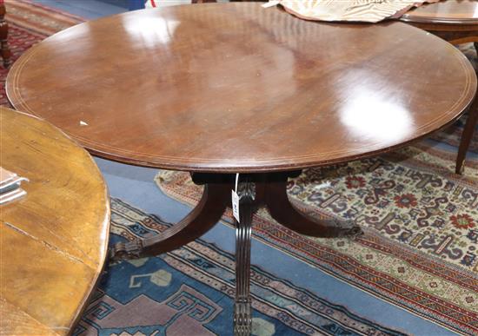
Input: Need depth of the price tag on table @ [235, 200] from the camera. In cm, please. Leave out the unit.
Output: 219.8
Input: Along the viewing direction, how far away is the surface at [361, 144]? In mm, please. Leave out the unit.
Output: 1837
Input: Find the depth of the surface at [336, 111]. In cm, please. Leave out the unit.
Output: 195.6
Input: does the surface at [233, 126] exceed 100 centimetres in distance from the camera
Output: Yes.
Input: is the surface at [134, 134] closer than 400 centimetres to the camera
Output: Yes.
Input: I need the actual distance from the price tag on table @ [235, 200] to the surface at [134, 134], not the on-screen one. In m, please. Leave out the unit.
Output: 0.429
